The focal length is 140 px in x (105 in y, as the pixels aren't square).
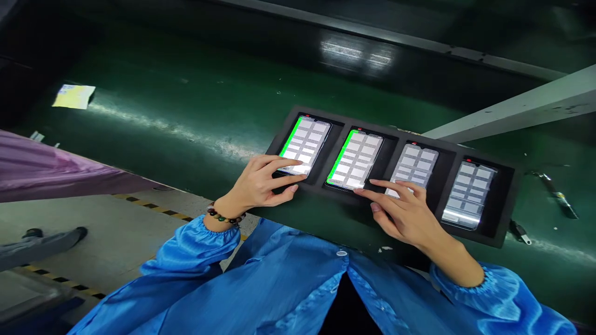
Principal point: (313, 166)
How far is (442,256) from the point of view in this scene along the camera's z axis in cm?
21.0

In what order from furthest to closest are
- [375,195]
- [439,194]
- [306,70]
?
1. [306,70]
2. [439,194]
3. [375,195]

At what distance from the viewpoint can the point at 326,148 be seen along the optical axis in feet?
1.018

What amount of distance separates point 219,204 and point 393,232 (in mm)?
304

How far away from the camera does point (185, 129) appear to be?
36.7 cm

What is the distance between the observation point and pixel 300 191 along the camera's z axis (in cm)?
29.1

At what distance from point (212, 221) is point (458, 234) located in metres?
0.458

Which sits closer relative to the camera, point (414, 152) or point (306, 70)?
point (414, 152)

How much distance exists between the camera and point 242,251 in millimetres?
420

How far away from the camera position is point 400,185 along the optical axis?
0.770 feet

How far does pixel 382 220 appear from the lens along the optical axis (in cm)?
22.4

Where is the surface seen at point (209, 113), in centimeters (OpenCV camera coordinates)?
(-27.0, -18.2, 37.7)

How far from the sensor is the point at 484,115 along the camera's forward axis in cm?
21.4

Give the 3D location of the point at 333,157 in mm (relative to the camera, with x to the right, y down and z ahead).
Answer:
(40, -23, 289)

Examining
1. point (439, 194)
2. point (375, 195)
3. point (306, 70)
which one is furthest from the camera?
point (306, 70)

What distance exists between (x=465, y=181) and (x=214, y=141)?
1.864ft

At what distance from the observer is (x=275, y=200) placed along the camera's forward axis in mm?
250

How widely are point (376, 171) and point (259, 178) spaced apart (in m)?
0.226

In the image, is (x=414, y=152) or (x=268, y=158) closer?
(x=268, y=158)

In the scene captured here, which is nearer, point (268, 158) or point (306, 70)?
point (268, 158)

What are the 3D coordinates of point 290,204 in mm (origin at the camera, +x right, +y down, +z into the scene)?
(-48, 108, 306)

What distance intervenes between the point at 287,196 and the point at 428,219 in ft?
0.742

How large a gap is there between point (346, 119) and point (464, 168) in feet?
0.899
